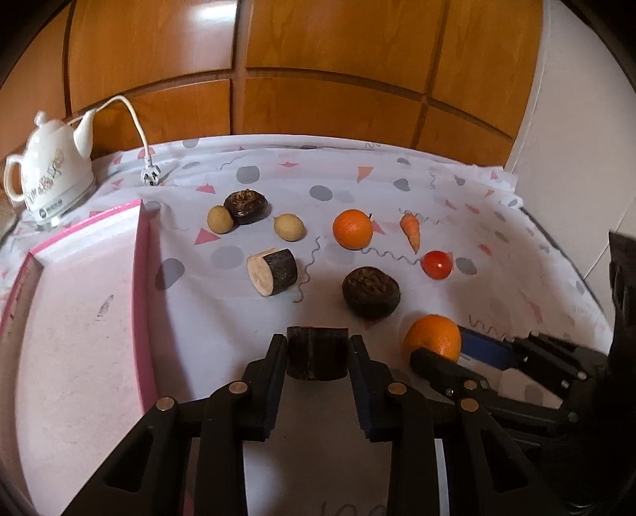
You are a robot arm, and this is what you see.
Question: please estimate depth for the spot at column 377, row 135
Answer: 0.434 meters

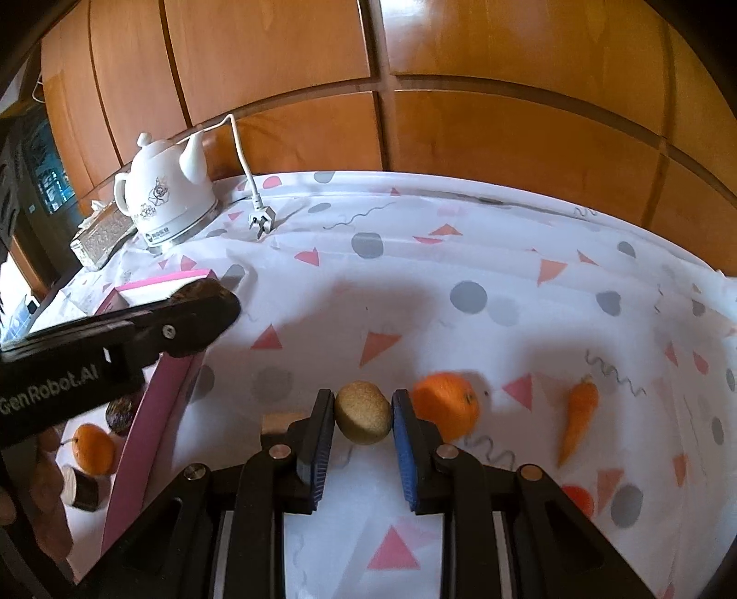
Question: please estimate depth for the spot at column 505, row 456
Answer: 0.133 meters

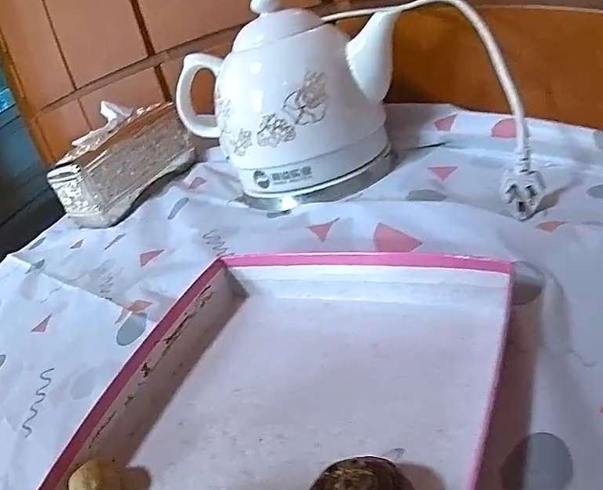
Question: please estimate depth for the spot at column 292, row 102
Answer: 0.379 meters

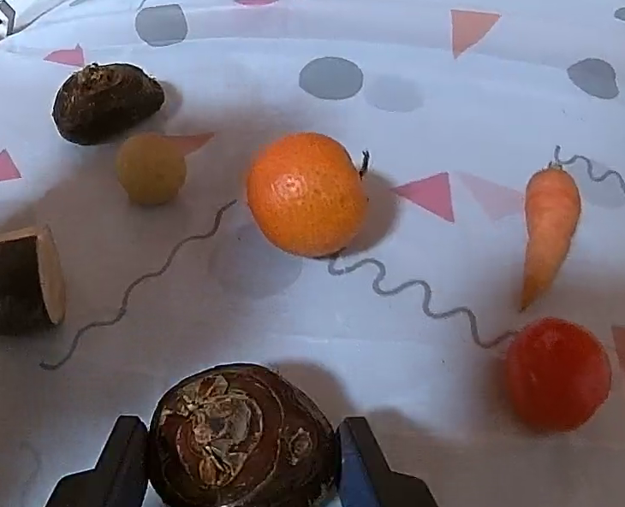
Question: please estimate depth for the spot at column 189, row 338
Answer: 0.148 meters

